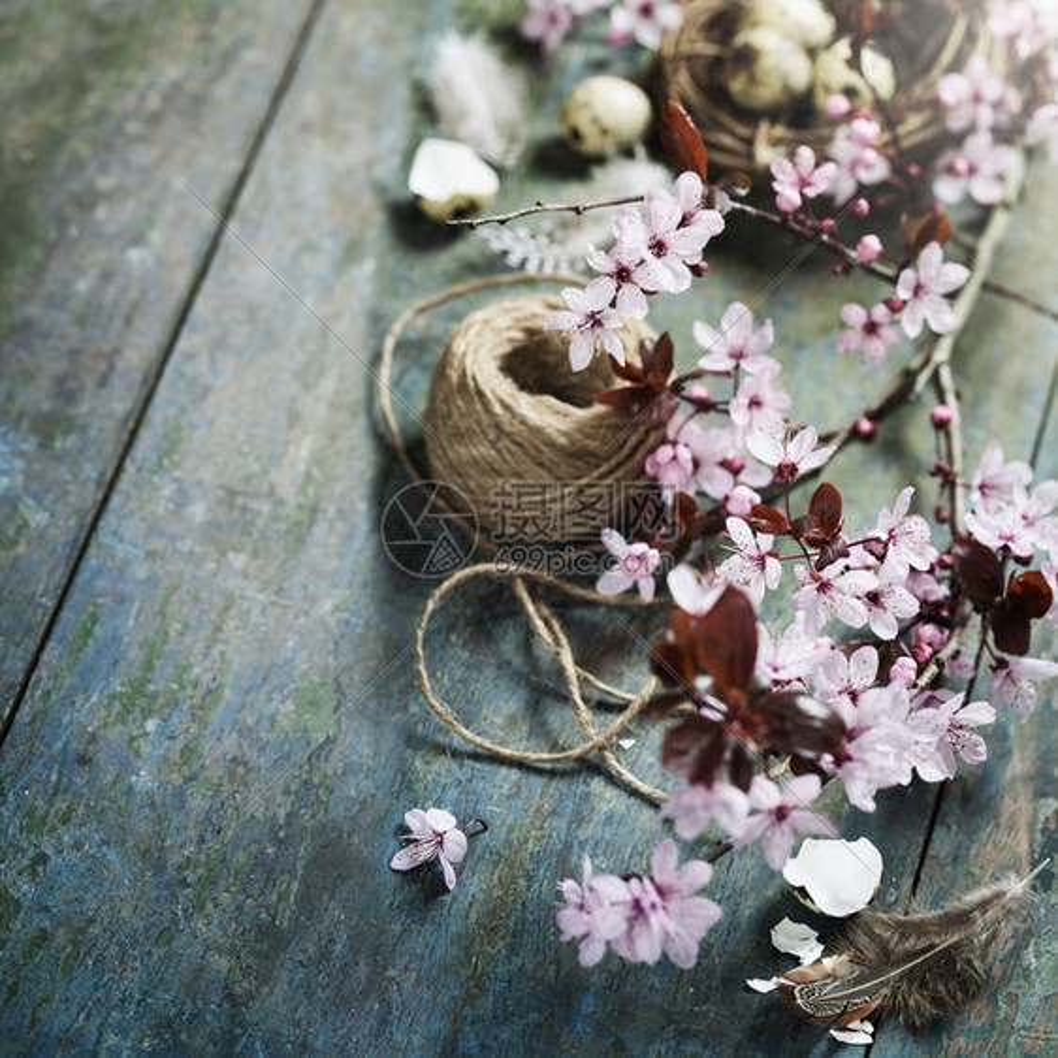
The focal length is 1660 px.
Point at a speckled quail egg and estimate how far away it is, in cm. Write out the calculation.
Location: (605, 115)
Edge pixels: (563, 132), (648, 100)
Apparent size = √((648 − 563)² + (132 − 100)²) = 91 px
Real size ≈ 3.0 cm
Distance from the camera = focal length × real size ÷ apparent size = 1660 × 3.0 ÷ 91 = 54.7 cm
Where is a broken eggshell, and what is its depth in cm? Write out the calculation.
Location: (834, 874)
Edge pixels: (784, 876), (880, 874)
Apparent size = √((880 − 784)² + (876 − 874)²) = 96 px
Real size ≈ 2.6 cm
Distance from the camera = focal length × real size ÷ apparent size = 1660 × 2.6 ÷ 96 = 45.0 cm
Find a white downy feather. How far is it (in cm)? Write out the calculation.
Location: (479, 98)
Edge pixels: (445, 34), (512, 162)
Apparent size = √((512 − 445)² + (162 − 34)²) = 144 px
Real size ≈ 5.0 cm
Distance from the camera = focal length × real size ÷ apparent size = 1660 × 5.0 ÷ 144 = 57.6 cm
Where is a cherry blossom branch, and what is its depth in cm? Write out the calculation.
Location: (733, 206)
Edge pixels: (447, 221), (895, 270)
Apparent size = √((895 − 447)² + (270 − 221)²) = 451 px
Real size ≈ 13.1 cm
Distance from the camera = focal length × real size ÷ apparent size = 1660 × 13.1 ÷ 451 = 48.2 cm
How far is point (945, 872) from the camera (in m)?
0.473
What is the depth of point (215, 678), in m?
0.488
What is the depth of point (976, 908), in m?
0.459
